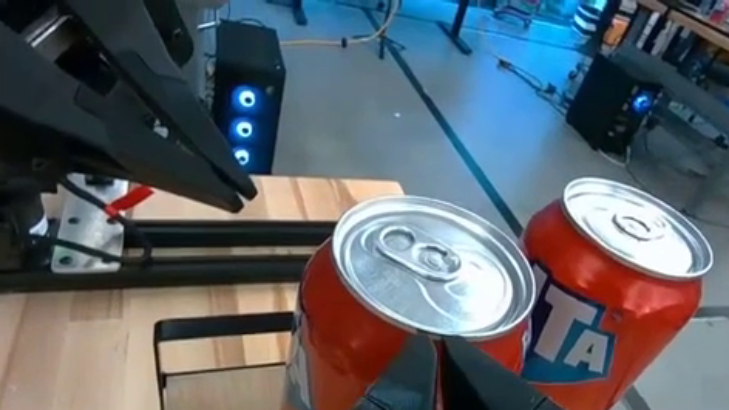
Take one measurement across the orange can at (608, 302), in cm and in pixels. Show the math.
True size ≈ 6.2 cm
Endpoints: (526, 229), (662, 349)
Size in the image = sqrt((662 - 526)^2 + (349 - 229)^2) = 181 px
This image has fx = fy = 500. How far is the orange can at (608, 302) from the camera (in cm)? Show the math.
Depth = focal length * true size / size in the image = 500 * 6.2 / 181 = 17.1 cm
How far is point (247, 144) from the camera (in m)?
1.843
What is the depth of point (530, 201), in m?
2.487
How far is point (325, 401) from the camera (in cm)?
13.0
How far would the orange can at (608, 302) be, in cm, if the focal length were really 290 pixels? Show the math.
Depth = focal length * true size / size in the image = 290 * 6.2 / 181 = 9.9 cm
